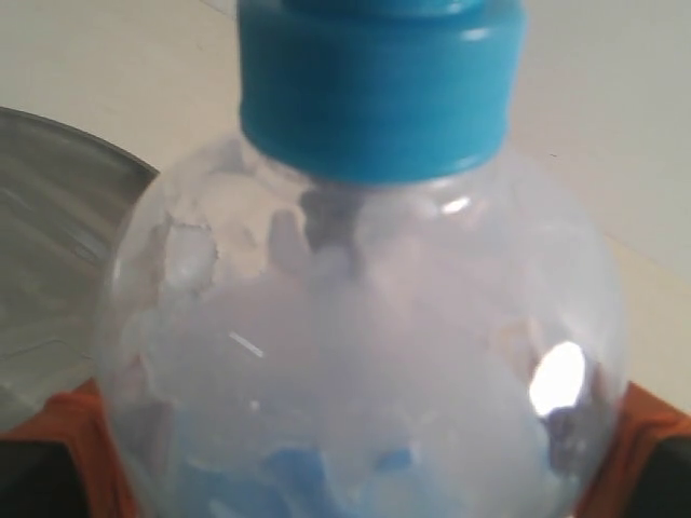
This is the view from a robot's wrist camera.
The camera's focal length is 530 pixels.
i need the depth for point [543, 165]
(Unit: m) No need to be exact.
About 0.52 m.
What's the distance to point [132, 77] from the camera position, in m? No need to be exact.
About 0.39 m.
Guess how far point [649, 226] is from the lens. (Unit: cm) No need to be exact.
About 53 cm.
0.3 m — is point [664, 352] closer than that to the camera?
No.
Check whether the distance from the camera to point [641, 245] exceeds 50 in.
No.
